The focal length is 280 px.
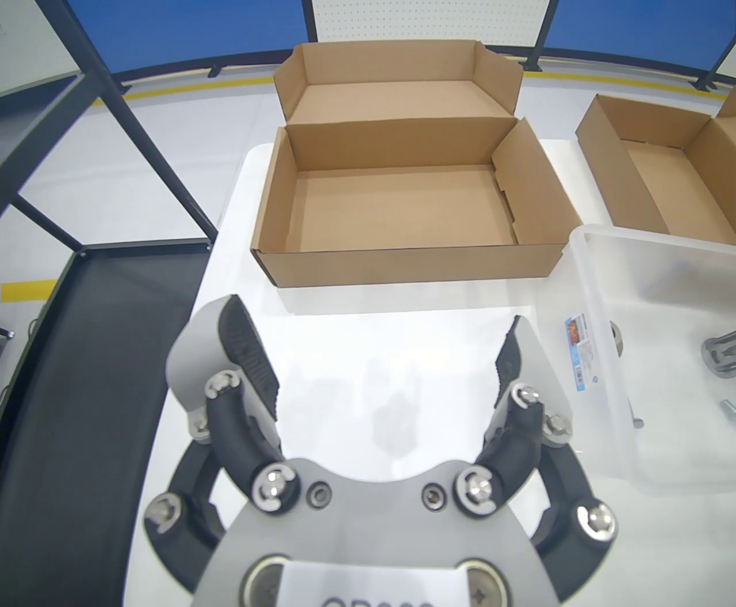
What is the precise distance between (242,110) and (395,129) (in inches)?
59.71

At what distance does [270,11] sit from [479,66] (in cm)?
160.6

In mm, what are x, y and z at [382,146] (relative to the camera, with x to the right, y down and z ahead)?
(27, -218, 371)

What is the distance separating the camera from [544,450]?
0.08 m

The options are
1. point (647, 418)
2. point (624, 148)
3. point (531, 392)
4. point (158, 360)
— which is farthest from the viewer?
point (158, 360)

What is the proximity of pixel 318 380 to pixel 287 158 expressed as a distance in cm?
27.7

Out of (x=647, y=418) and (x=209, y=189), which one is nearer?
(x=647, y=418)

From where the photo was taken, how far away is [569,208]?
26.4 cm

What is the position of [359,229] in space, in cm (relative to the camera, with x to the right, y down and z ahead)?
(-0.3, -9.6, 34.6)

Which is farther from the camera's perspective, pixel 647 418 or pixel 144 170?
pixel 144 170

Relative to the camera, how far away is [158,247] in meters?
0.52

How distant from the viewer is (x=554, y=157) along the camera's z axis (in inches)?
15.72

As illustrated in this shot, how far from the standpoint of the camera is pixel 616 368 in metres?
0.18

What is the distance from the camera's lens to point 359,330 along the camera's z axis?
0.943 ft

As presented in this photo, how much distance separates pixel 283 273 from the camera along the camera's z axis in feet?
0.93

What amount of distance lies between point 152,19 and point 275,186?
1994 mm

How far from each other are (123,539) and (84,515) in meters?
0.07

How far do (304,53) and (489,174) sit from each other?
0.36 metres

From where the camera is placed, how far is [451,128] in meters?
0.36

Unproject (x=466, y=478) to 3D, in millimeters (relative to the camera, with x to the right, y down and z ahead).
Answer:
(24, 40, 62)

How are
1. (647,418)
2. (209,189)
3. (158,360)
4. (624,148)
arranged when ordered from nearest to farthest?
1. (647,418)
2. (624,148)
3. (158,360)
4. (209,189)

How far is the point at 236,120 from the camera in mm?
1410

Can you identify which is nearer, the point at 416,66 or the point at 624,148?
the point at 624,148
